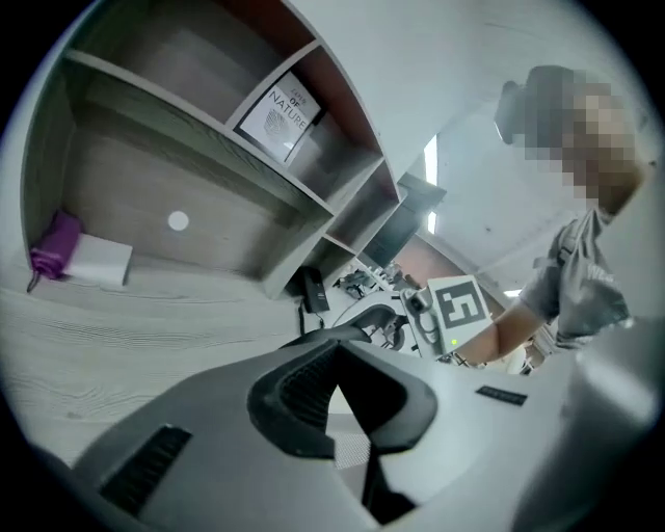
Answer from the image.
In this image, the depth of the point at (344, 155) is roughly 0.431 meters.
The estimated depth of the point at (319, 288) from the camera is 0.658 meters.
From the point at (319, 288) to the point at (344, 155) it is 0.507 meters.
